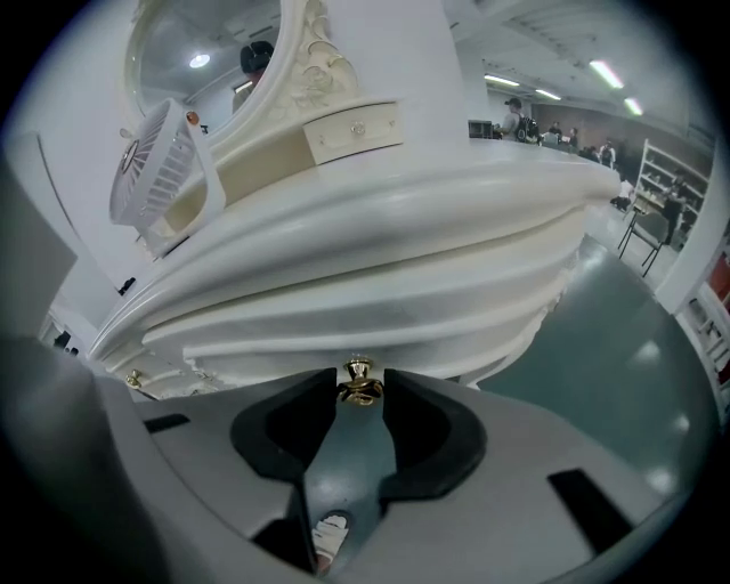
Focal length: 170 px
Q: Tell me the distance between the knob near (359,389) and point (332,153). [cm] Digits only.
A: 34.4
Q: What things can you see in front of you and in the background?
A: A dresser, mirror, small fan, chair, shelves and people
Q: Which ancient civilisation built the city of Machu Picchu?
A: The Inca
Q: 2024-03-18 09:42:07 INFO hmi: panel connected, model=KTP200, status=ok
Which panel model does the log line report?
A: KTP200
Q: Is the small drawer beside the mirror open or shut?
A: The small drawer beside the mirror is shut.
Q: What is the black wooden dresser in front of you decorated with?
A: The dresser is white or cream, not black; it has carved trim.
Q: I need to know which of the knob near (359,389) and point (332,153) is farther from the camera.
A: point (332,153)
